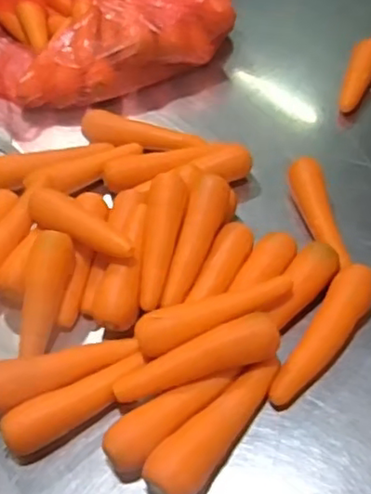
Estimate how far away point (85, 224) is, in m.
0.701
